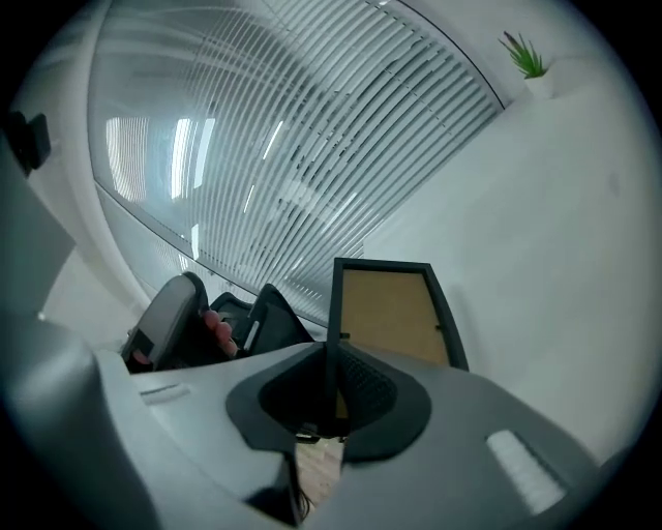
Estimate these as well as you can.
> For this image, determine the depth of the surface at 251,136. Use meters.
0.314
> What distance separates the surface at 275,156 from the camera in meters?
0.350
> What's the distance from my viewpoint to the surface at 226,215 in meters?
0.482
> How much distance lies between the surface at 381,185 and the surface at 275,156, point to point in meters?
0.283
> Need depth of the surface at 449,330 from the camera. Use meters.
0.107
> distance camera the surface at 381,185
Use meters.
0.355
